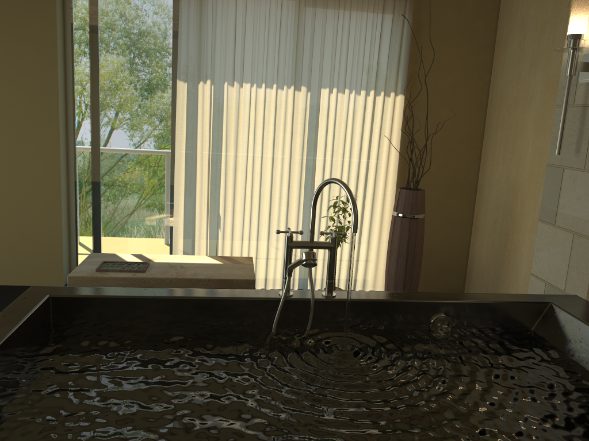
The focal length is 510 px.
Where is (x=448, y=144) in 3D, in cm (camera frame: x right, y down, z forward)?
(125, -55, 412)

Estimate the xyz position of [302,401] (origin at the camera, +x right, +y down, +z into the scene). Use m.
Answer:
(0.02, 0.52, 1.41)

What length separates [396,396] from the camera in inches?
57.8

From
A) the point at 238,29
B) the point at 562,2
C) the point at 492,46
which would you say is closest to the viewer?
the point at 562,2

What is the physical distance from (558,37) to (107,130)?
10.6ft

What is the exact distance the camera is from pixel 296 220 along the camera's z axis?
4066mm

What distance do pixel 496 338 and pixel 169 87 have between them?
3044mm

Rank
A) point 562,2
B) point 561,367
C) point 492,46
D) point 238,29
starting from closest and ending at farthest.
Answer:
point 561,367 → point 562,2 → point 238,29 → point 492,46

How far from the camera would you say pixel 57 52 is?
3.66 meters

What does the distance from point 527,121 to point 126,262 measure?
2.87 meters

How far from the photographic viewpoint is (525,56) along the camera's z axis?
3581 millimetres

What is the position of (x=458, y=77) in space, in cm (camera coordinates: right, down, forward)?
(129, -107, 402)

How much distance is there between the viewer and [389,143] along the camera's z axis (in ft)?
13.2

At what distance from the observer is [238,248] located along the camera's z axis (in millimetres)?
4064

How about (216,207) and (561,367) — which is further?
(216,207)

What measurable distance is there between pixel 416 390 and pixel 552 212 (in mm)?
1645

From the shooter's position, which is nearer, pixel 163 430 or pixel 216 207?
pixel 163 430

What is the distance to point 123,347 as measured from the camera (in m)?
1.66

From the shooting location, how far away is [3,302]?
359cm

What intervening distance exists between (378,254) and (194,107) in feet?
6.12

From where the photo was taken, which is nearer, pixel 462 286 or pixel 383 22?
pixel 383 22

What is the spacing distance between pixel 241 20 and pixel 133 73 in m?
0.93

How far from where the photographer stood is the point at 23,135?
3738mm
